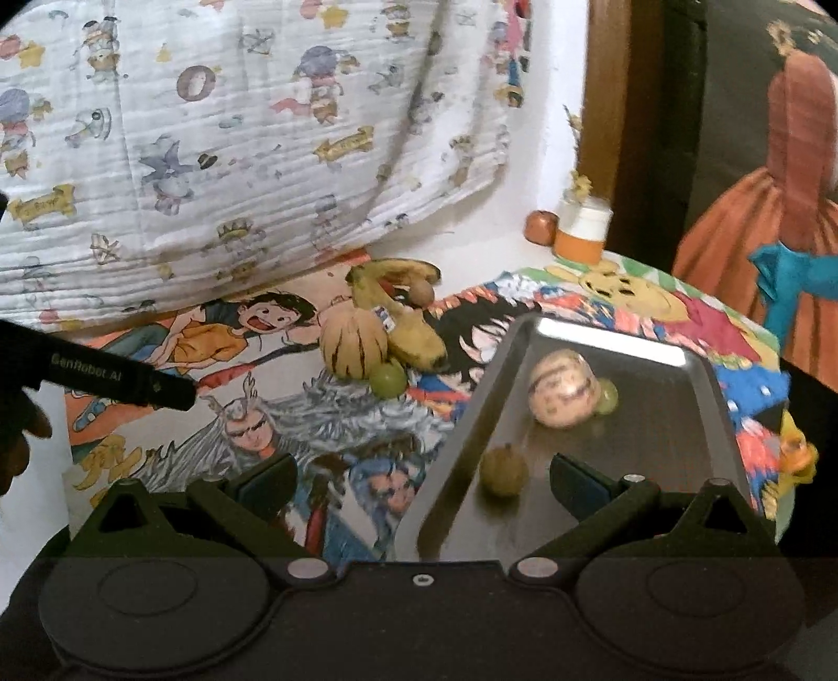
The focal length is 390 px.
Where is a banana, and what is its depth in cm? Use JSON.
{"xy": [414, 343], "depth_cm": 28.5}
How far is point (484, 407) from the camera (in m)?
0.260
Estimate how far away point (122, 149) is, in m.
0.220
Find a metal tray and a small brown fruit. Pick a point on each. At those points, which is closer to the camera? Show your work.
Metal tray: pixel (670, 429), depth ≈ 25.4 cm
Small brown fruit: pixel (504, 474), depth ≈ 20.1 cm
Comparison: 20.1 < 25.4
Closer: small brown fruit
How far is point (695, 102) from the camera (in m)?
0.509
